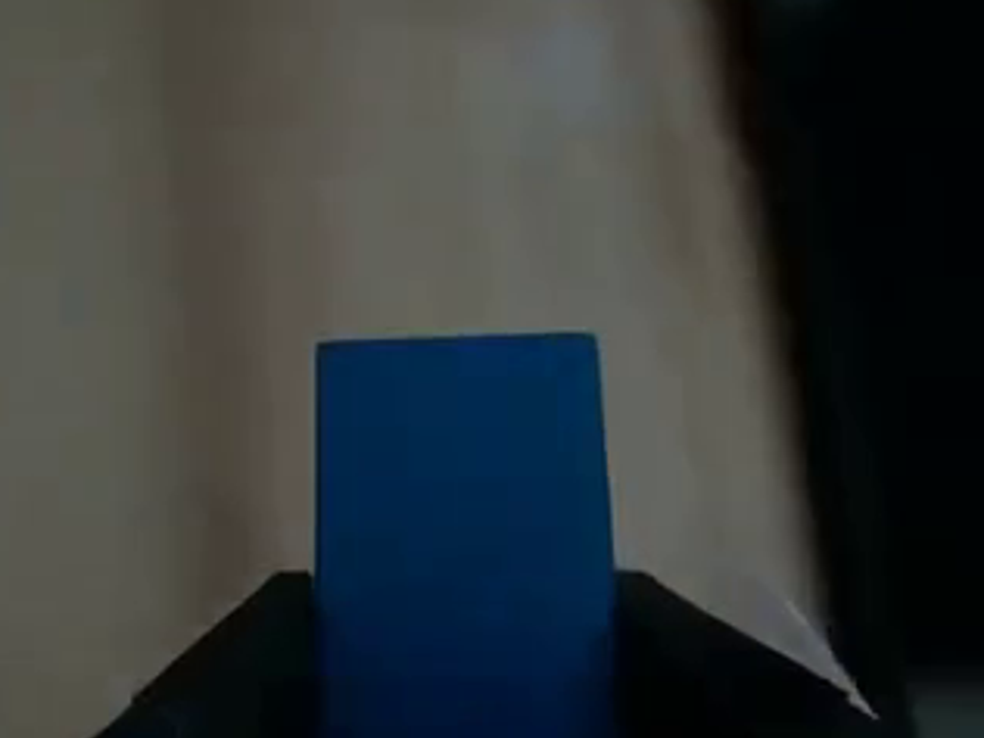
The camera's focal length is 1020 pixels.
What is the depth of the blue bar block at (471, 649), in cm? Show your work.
Real size ≈ 2.6 cm
Endpoints: (322, 649), (611, 649)
Size in pixels = 611 − 322 = 289 px
Depth = focal length × real size ÷ size in pixels = 1020 × 2.6 ÷ 289 = 9.2 cm
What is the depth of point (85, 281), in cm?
25.4
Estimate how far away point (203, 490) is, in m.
0.262
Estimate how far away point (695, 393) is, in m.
0.380
